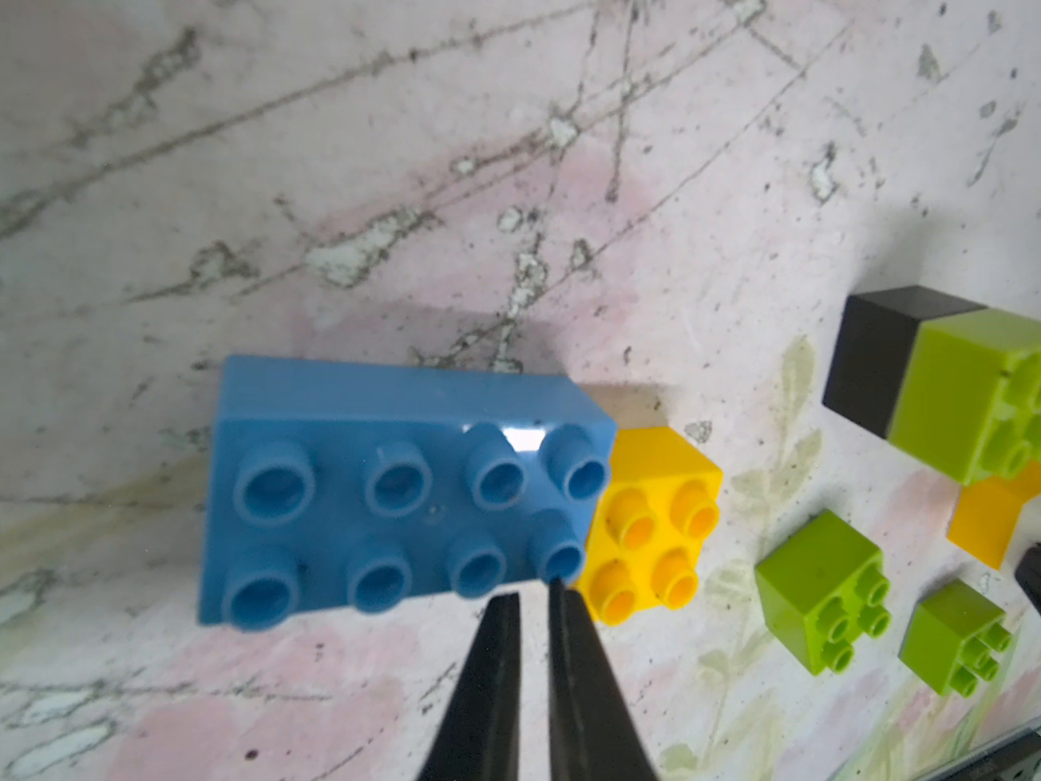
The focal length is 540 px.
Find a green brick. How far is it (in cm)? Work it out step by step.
Location: (821, 579)
Edges: (777, 638), (876, 546)
Size in the image = √((876 − 777)² + (638 − 546)²) = 135 px
Actual size ≈ 4.0 cm
Distance from the camera = focal length × actual size / size in the image = 540 × 4.0 / 135 = 16.0 cm
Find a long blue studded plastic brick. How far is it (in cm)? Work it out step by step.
Location: (395, 482)
Edges: (210, 490), (592, 516)
Size in the image = √((592 − 210)² + (516 − 490)²) = 383 px
Actual size ≈ 5.9 cm
Distance from the camera = focal length × actual size / size in the image = 540 × 5.9 / 383 = 8.3 cm
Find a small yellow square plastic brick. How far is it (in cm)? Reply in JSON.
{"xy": [655, 516], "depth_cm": 10.1}
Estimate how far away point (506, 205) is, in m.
0.10
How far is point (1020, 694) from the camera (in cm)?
35.1
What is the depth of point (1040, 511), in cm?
19.1
